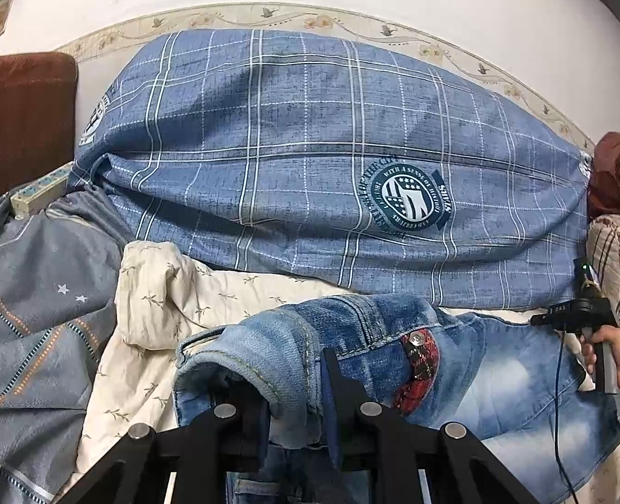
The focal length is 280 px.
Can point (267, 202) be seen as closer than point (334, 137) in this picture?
Yes

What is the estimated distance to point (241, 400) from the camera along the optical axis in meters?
0.078

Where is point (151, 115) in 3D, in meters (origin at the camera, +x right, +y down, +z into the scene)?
(-0.229, -0.212, 0.334)

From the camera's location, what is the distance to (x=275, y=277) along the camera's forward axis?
414mm

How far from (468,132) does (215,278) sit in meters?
0.496

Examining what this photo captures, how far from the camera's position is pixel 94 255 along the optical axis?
0.301 meters

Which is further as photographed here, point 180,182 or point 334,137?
point 334,137

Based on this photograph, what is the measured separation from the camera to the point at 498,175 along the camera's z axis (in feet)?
1.432

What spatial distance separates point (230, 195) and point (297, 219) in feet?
0.315

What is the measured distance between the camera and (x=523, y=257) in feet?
1.480

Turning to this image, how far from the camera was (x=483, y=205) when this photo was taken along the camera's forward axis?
438mm

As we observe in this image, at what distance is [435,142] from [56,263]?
59.1cm

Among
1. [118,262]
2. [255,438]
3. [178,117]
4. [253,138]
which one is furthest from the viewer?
[253,138]

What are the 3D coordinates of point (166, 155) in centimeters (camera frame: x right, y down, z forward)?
(-21.9, -15.7, 38.1)

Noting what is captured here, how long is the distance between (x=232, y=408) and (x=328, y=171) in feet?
1.277

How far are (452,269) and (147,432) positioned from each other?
476mm

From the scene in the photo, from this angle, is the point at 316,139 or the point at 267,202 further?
the point at 316,139

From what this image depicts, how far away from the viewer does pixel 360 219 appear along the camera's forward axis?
1.262ft

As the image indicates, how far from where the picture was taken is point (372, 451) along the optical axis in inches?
2.35

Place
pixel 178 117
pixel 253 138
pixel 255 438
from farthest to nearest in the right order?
pixel 253 138 → pixel 178 117 → pixel 255 438

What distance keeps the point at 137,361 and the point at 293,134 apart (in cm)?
37.6

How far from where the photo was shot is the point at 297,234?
39.7cm

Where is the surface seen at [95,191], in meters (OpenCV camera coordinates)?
(-0.342, -0.111, 0.351)
